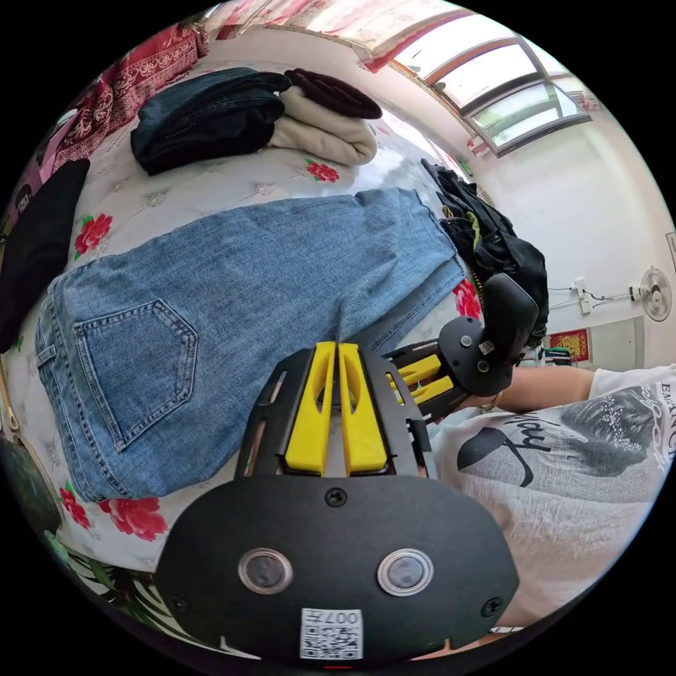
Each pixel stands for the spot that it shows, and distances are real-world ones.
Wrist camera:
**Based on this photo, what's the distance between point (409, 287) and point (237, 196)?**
0.347 m

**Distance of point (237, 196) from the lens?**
0.237 m

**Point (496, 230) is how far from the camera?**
0.535 m

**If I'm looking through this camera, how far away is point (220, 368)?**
0.198 m

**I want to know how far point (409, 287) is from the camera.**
0.364 m

